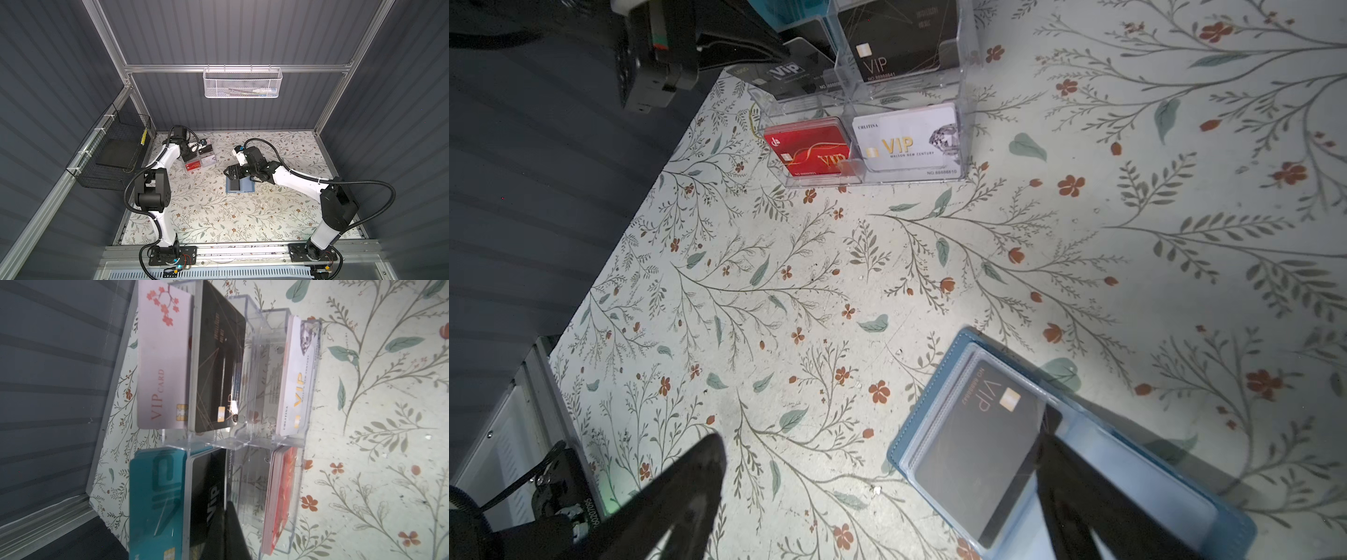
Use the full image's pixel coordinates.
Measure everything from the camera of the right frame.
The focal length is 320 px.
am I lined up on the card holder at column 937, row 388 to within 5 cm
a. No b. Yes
a
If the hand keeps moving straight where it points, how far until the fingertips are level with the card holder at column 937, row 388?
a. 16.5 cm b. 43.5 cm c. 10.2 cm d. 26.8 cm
c
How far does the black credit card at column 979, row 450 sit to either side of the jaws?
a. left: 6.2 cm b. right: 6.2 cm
b
